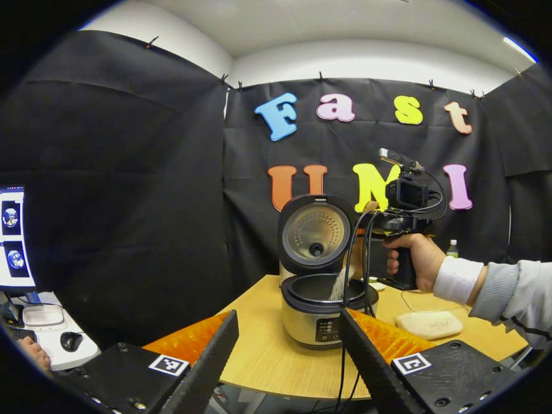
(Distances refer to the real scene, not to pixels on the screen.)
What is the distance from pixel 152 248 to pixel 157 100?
756mm

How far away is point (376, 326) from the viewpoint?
0.102 meters

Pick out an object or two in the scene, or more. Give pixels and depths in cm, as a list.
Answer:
- desk (282,369): 31.4 cm
- rice cooker (320,312): 36.7 cm

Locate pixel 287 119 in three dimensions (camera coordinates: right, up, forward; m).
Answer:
(0.060, 0.587, 1.155)

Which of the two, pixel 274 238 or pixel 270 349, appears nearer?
pixel 270 349

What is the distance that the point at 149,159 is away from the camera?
774 mm

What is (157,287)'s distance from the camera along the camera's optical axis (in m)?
0.761

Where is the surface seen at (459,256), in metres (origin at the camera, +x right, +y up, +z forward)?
(1.039, -0.300, 0.831)

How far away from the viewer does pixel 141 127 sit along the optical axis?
2.338ft

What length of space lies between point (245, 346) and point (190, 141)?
100.4 cm

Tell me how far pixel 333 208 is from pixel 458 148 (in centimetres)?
106.3

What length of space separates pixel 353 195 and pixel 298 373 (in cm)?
96.6

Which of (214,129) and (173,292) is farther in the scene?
(214,129)

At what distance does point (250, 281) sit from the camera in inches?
44.46

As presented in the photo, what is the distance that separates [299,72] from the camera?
127.6cm

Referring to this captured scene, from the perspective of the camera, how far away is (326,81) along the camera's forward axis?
3.630 ft

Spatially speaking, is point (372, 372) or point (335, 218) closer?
point (372, 372)

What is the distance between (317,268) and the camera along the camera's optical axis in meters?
0.560
